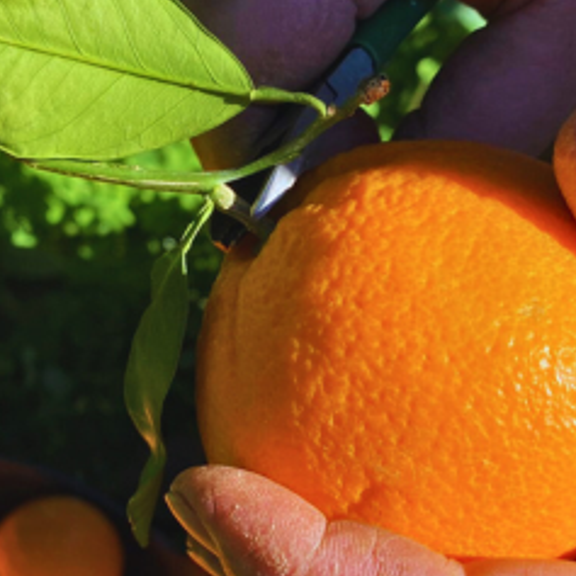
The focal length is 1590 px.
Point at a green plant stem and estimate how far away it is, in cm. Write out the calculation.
Location: (224, 178)
Endpoints: (25, 164), (385, 96)
Size in the image = √((385 − 25)² + (164 − 96)²) = 366 px
Physical size ≈ 6.3 cm
Distance = focal length × physical size / size in the image = 1590 × 6.3 / 366 = 27.4 cm
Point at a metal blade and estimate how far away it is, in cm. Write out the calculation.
Location: (331, 96)
Endpoints: (256, 217), (363, 49)
Size in the image = √((363 − 256)² + (217 − 49)²) = 199 px
Physical size ≈ 3.9 cm
Distance = focal length × physical size / size in the image = 1590 × 3.9 / 199 = 31.2 cm
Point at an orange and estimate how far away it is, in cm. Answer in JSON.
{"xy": [436, 356], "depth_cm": 26.8}
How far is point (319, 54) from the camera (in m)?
0.335
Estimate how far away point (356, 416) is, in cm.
27.2
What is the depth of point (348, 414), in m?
0.272
